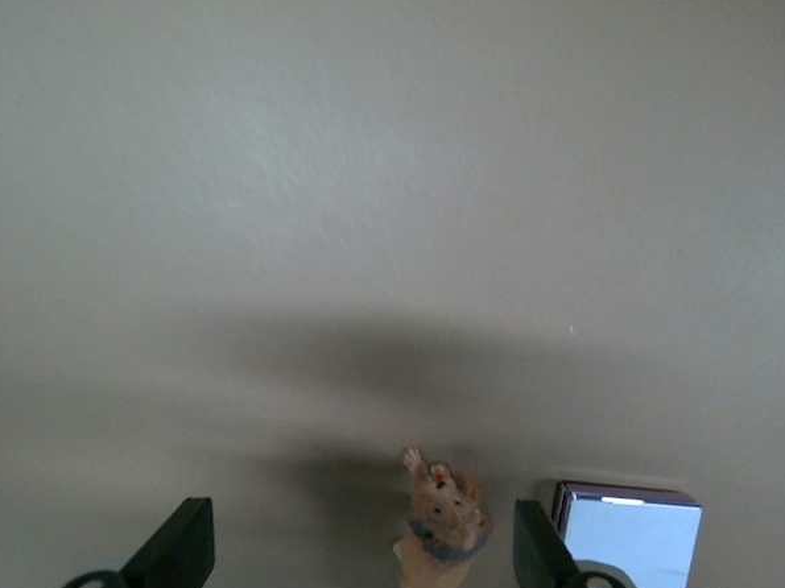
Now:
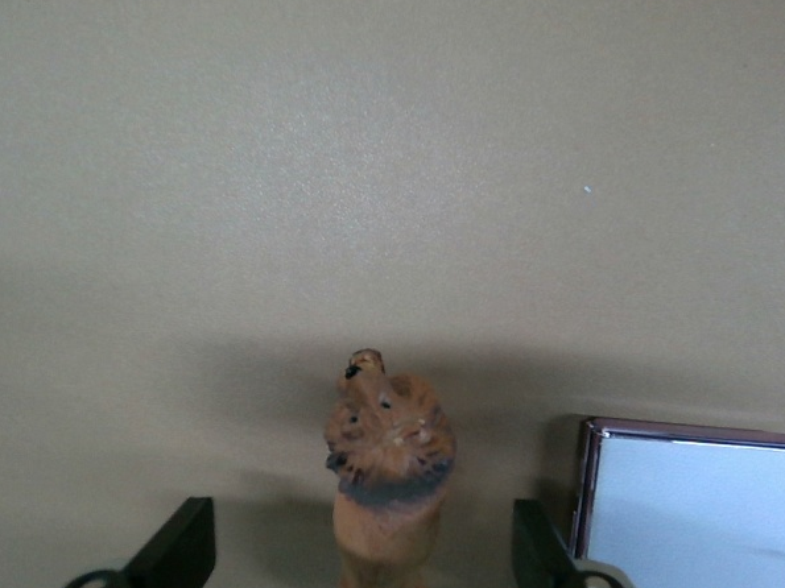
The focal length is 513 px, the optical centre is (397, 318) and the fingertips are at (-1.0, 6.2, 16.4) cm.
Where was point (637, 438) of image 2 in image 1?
[595, 499]
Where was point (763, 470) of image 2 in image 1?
[672, 519]
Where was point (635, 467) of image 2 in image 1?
[592, 518]
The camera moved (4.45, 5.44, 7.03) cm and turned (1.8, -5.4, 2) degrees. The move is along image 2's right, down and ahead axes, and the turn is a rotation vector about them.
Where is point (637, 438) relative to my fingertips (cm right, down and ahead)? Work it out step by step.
In image 1: (595, 499)
Lens distortion: small
Without the rotation = (595, 499) rotated by (-1.8, 5.4, -2) degrees = (663, 517)
Disparity in y = 517 - 438 = 79 px
Pixels from centre = 517 - 318 = 199 px
Depth = (focal length × move down - pixels from centre × move ahead) / disparity = (513 × 5.44 - 199 × 7.03) / 79 = (2790.72 - 1398.97) / 79 = 1391.75 / 79 = 17.6 cm
Right of the camera = (x - centre x) × depth / focal length = (637 - 397) × 17.6 / 513 = 8.2 cm
Down from the camera = (y - centre y) × depth / focal length = (438 - 318) × 17.6 / 513 = 4.1 cm
Offset = (right, down, depth) - fingertips = (8.2, 4.1, 17.6) - (-1.0, 6.2, 16.4) = (9.2, -2.1, 1.2) cm
Is that point where the fingertips would close? no
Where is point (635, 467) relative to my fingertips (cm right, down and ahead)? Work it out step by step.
In image 1: (592, 518)
Lens distortion: small
Without the rotation = (592, 518) rotated by (-1.8, 5.4, -2) degrees = (660, 538)
Disparity in y = 538 - 467 = 71 px
Pixels from centre = 538 - 318 = 220 px
Depth = (focal length × move down - pixels from centre × move ahead) / disparity = (513 × 5.44 - 220 × 7.03) / 71 = (2790.72 - 1546.6) / 71 = 1244.12 / 71 = 17.5 cm
Right of the camera = (x - centre x) × depth / focal length = (635 - 397) × 17.5 / 513 = 8.1 cm
Down from the camera = (y - centre y) × depth / focal length = (467 - 318) × 17.5 / 513 = 5.1 cm
Offset = (right, down, depth) - fingertips = (8.1, 5.1, 17.5) - (-1.0, 6.2, 16.4) = (9.1, -1.1, 1.1) cm
Is that point where the fingertips would close? no
